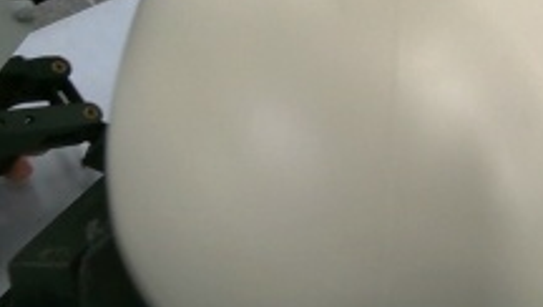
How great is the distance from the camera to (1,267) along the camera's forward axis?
24.7 centimetres

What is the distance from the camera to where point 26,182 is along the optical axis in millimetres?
272

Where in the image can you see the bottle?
(398, 137)

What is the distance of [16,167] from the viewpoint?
24.2cm

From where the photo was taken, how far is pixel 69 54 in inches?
12.70
